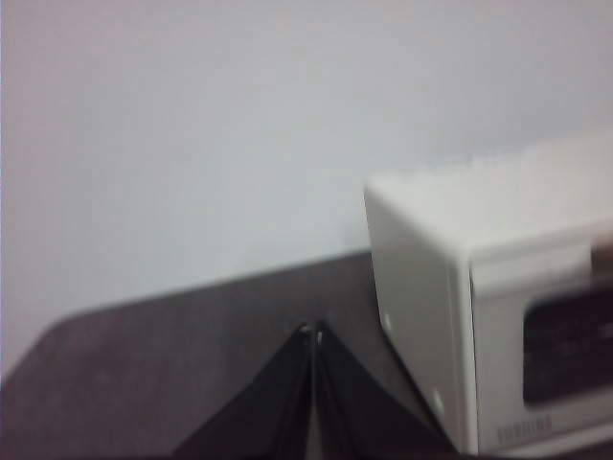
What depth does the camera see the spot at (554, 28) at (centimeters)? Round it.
Around 71 centimeters.

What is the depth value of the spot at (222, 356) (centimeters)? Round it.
Maybe 56 centimeters.

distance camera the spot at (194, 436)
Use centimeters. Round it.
Around 7 centimeters.

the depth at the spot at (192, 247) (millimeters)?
Maybe 739 millimeters.

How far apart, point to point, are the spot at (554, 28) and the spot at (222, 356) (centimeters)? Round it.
73 centimeters

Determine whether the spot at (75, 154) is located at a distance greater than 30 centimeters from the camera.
yes

